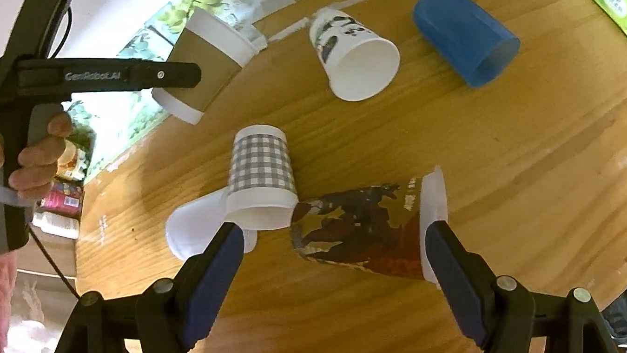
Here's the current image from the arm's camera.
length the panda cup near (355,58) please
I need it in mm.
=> 99 millimetres
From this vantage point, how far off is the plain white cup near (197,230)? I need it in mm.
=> 240 millimetres
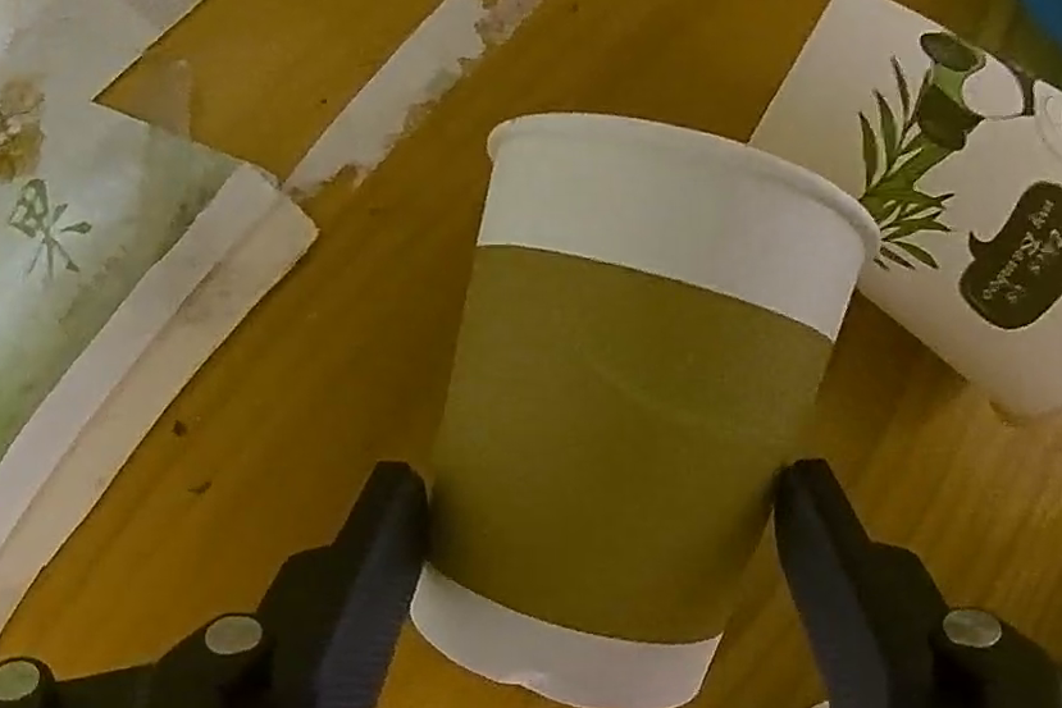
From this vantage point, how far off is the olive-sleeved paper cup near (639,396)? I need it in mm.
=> 101 millimetres
